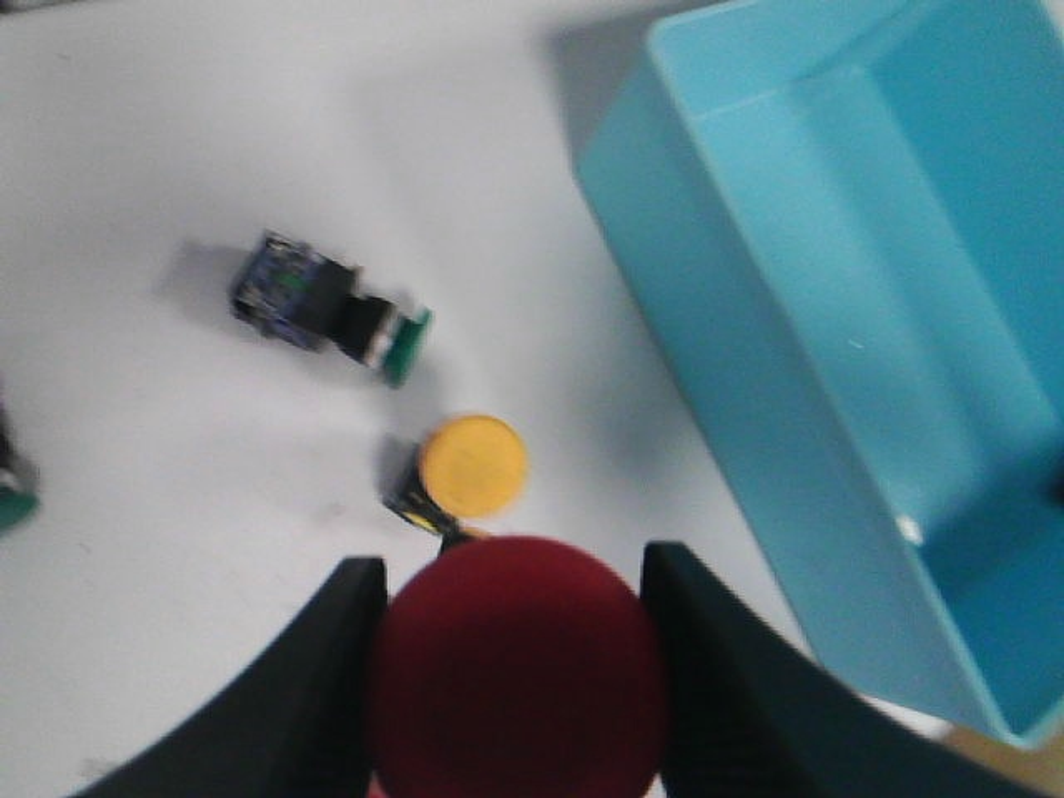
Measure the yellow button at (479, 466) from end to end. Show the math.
True span ≈ 3.8 cm
Edge pixels: (419, 466), (526, 466)
Span in pixels = 526 - 419 = 107 px
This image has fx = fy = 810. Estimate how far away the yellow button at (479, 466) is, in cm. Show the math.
Distance = focal length × true span / span in pixels = 810 × 3.8 / 107 = 28.8 cm
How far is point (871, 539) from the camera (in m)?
0.326
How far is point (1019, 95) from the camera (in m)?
0.435
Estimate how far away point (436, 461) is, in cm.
28.4
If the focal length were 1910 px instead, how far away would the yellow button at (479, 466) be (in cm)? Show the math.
Distance = focal length × true span / span in pixels = 1910 × 3.8 / 107 = 67.8 cm
